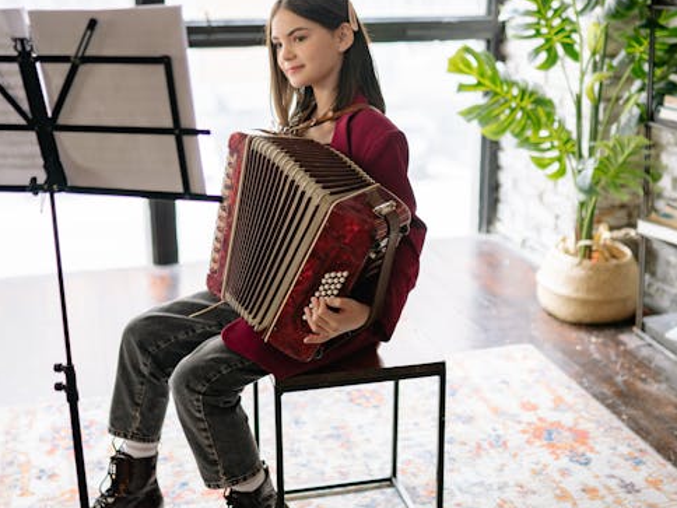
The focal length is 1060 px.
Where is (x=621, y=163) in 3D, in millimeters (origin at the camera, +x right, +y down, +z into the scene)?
(870, -279, 3224)

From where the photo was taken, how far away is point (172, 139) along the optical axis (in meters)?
2.00

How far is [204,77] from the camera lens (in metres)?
3.93

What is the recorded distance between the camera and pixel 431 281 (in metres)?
3.90

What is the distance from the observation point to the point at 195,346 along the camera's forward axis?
2268 millimetres

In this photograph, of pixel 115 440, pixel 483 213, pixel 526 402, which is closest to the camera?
pixel 115 440

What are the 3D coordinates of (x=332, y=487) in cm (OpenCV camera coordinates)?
(-1, 56, 252)

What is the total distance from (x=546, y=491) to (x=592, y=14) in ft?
5.45

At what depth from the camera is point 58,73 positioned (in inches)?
77.5

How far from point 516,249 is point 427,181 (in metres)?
0.49

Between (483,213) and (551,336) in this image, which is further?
(483,213)

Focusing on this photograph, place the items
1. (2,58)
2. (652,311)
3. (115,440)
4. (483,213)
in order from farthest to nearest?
(483,213) → (652,311) → (115,440) → (2,58)

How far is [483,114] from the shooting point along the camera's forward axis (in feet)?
11.3

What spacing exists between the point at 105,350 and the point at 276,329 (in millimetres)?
1543

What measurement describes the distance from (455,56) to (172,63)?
1639mm

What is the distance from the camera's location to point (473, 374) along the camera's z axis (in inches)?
123

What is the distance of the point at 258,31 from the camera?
3.90 m

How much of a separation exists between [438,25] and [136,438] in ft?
7.79

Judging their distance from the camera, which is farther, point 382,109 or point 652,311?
point 652,311

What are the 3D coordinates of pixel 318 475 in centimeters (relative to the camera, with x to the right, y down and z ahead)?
(-5, 54, 259)

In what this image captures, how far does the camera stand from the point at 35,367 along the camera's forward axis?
320 centimetres

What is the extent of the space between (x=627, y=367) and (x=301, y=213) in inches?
67.4

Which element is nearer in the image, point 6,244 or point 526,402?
point 526,402
